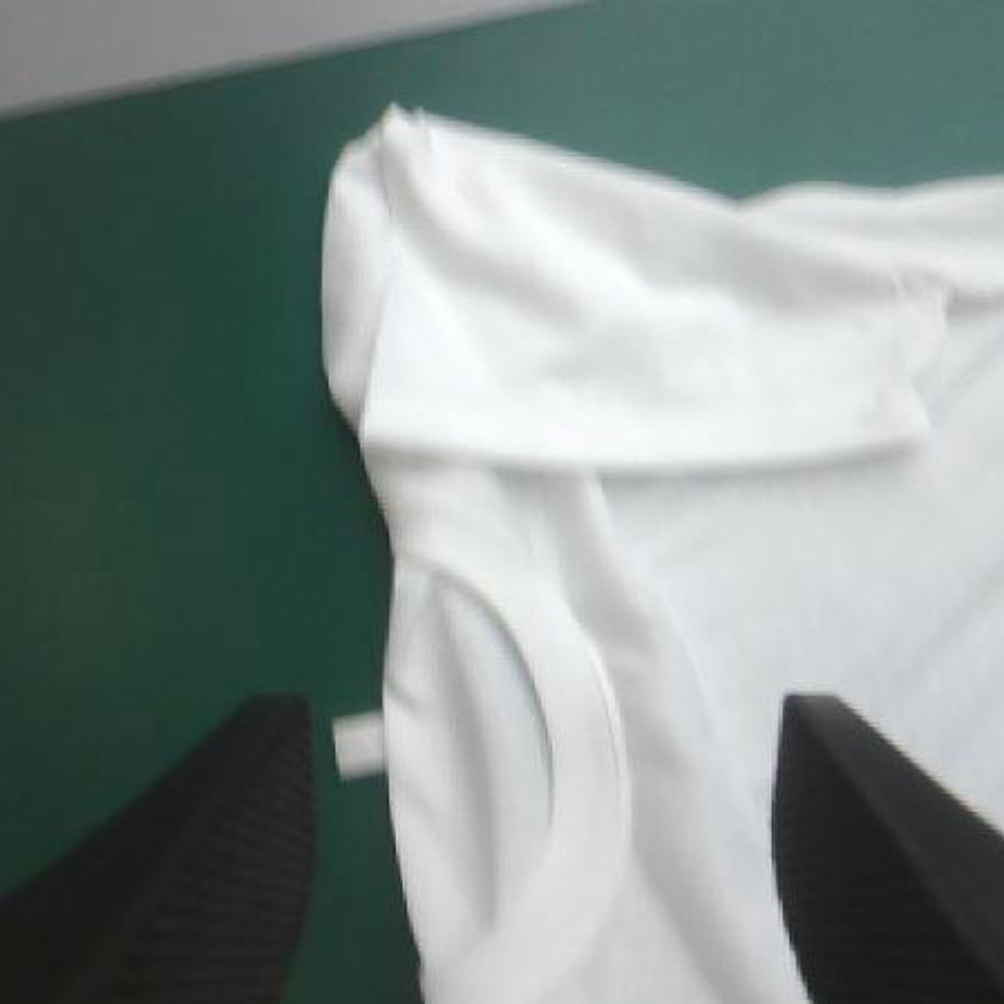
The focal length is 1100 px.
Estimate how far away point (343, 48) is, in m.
0.478
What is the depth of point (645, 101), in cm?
45.1
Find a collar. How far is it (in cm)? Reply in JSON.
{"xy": [560, 830], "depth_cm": 32.3}
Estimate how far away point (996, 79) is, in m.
0.436
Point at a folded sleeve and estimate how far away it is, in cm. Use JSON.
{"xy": [616, 314], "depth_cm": 37.4}
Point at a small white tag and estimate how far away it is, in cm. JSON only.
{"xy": [358, 745], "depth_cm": 34.0}
